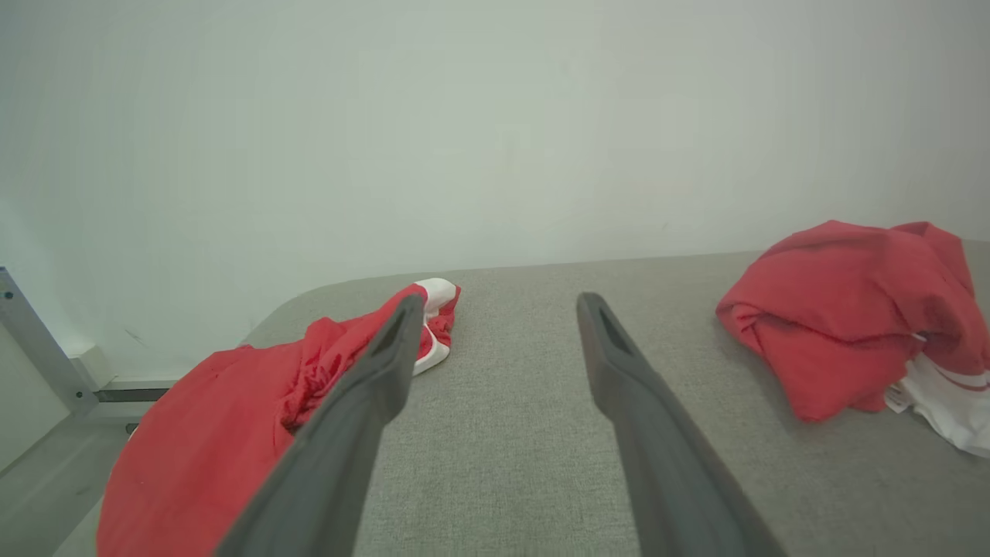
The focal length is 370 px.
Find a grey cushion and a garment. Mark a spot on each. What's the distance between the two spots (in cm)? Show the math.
Grey cushion: pixel (500, 482), depth ≈ 22.7 cm
Garment: pixel (854, 299), depth ≈ 23.9 cm
Offset across the image ≈ 26.3 cm
Depth offset = 23.9 − 22.7 = 1.2 cm
Straight-line distance = √(offset across the image² + depth offset²) = √(26.3² + 1.2²) = 26.3 cm
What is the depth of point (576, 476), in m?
0.23
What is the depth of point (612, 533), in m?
0.20
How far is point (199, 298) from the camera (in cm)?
69.5
